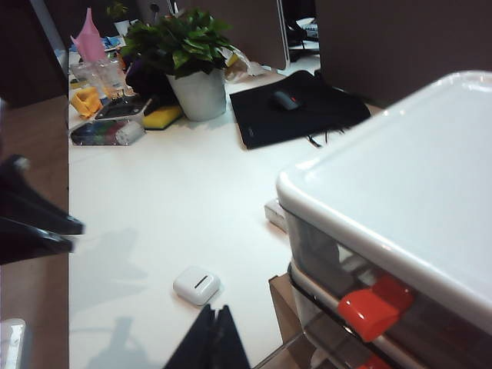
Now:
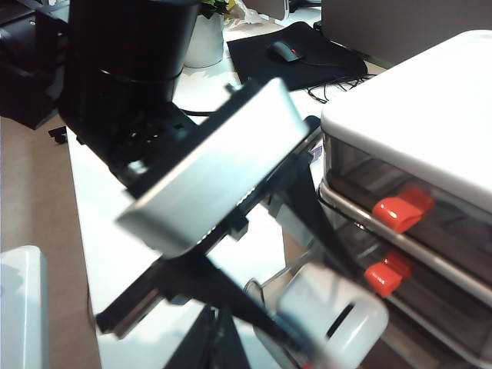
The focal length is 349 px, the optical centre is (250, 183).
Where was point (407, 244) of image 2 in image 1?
[389, 349]
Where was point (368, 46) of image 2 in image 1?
[368, 90]
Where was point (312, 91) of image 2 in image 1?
[313, 137]
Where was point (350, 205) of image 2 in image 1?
[322, 292]
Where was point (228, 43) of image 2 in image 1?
[231, 95]
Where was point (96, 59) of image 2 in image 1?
moved
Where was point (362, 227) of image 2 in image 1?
[337, 319]
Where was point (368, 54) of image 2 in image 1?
[369, 97]
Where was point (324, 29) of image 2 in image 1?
[323, 76]
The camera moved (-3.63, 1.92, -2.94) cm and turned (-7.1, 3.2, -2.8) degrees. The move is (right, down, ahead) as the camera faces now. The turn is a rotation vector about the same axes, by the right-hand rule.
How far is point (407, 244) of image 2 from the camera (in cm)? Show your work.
Match in image 1: (389, 349)
Lens distortion: small
With the camera's turn undone = (389, 349) rotated by (7.1, -3.2, 2.8) degrees = (354, 302)
Shift in y = 302 - 244 = 58 px
Pixels from centre = 302 - 183 = 119 px
Depth = (focal length * move down - pixels from centre * move ahead) / shift = (349 * 1.92 - 119 * (-2.94)) / 58 = (670.08 - (-349.86)) / 58 = 1019.94 / 58 = 17.6 cm
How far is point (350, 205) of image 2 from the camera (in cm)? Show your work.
Match in image 1: (322, 292)
Lens distortion: small
With the camera's turn undone = (322, 292) rotated by (7.1, -3.2, 2.8) degrees = (296, 248)
Shift in x = 296 - 350 = -54 px
Pixels from centre = 296 - 250 = 46 px
Depth = (focal length * move right - pixels from centre * move ahead) / shift = (349 * (-3.63) - 46 * (-2.94)) / (-54) = (-1266.87 - (-135.24)) / (-54) = -1131.63 / (-54) = 21.0 cm
